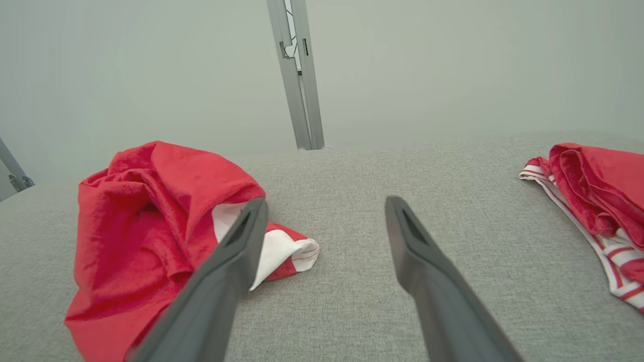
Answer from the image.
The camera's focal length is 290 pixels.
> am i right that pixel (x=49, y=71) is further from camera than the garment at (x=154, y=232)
yep
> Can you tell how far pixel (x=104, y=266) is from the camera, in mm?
217 mm
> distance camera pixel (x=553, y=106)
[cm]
67.0 cm
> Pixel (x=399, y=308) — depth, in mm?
209 mm
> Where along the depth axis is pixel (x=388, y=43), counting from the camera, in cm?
64.2 cm
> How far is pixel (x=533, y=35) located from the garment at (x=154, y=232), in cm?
76.2 cm
